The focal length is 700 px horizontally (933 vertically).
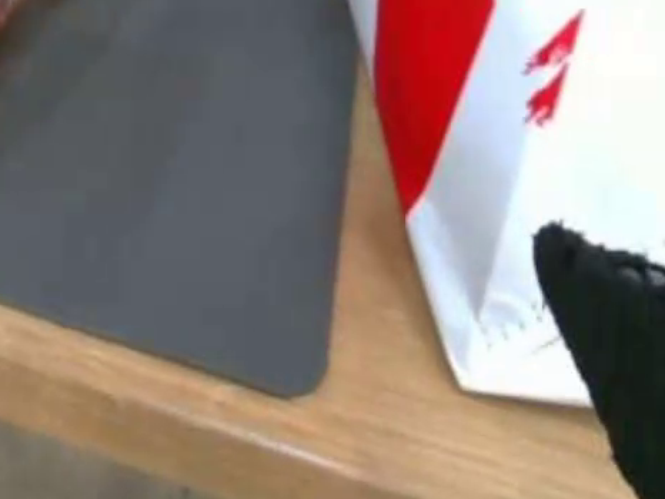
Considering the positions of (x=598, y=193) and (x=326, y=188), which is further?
(x=326, y=188)

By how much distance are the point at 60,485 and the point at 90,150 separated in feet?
2.77

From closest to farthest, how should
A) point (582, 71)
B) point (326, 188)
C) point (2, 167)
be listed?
point (582, 71)
point (2, 167)
point (326, 188)

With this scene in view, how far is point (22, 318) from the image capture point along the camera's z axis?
20.6cm

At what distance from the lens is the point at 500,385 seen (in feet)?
0.77

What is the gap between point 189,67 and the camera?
329 millimetres

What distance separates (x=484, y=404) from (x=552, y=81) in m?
0.08

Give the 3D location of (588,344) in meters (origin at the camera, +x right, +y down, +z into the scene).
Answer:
(0.040, 0.011, 0.120)

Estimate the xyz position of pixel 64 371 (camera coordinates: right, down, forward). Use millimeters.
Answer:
(-81, 28, 200)

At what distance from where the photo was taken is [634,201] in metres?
0.21

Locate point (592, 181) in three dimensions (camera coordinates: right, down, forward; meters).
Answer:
(0.069, -0.014, 0.206)

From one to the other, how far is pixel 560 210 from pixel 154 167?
0.487ft

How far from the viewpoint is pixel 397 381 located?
23.5 cm

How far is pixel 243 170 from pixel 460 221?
9.9cm

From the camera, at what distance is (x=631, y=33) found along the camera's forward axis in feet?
0.63

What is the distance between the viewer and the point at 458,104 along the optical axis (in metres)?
0.22

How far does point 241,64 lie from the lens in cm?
34.4

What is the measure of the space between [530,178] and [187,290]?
0.361ft

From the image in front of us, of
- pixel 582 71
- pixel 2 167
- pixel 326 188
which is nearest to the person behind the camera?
pixel 582 71

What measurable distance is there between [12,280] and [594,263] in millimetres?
173

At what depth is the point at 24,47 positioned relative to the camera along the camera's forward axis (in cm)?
30.0

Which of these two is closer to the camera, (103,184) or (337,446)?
(337,446)

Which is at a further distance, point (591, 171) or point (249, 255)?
point (249, 255)
